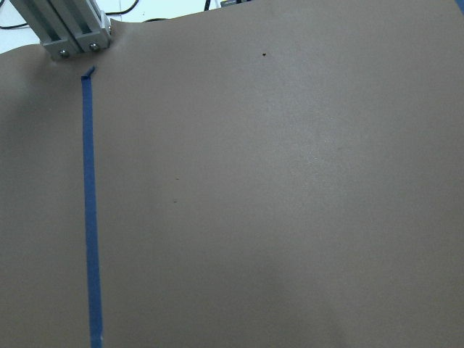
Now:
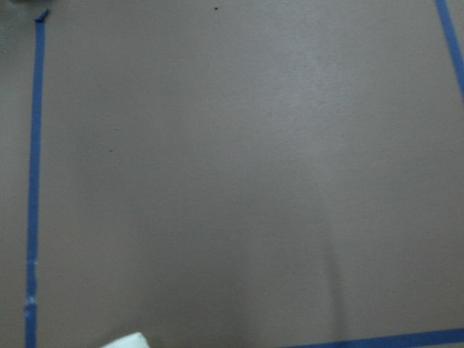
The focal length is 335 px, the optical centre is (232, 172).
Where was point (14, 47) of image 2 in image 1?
[61, 106]
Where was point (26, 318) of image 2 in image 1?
out of view
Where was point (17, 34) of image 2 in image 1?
[63, 93]
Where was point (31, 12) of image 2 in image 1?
[76, 70]
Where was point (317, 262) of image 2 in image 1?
out of view
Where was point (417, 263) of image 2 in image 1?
out of view
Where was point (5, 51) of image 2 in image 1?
[51, 111]
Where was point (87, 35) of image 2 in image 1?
[139, 86]
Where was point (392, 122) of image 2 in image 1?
out of view
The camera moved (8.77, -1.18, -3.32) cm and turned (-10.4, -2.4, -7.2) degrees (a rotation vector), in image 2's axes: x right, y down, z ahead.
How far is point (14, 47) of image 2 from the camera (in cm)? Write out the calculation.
In image 1: (61, 106)
Lens distortion: small
Without the rotation = (61, 106) rotated by (10.4, 2.4, 7.2) degrees = (83, 20)
Shift in x = 83 − 14 = 69 px
Pixels from centre = 83 − 232 = -149 px
Depth = (focal length × move right − pixels from centre × move ahead) ÷ shift = (335 × 8.77 − (-149) × (-3.32)) ÷ 69 = (2937.95 − 494.68) ÷ 69 = 2443.27 ÷ 69 = 35.4 cm
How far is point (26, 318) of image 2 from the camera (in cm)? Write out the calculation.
In image 1: out of view, so can't triangulate
Depth ≈ 28.8 cm
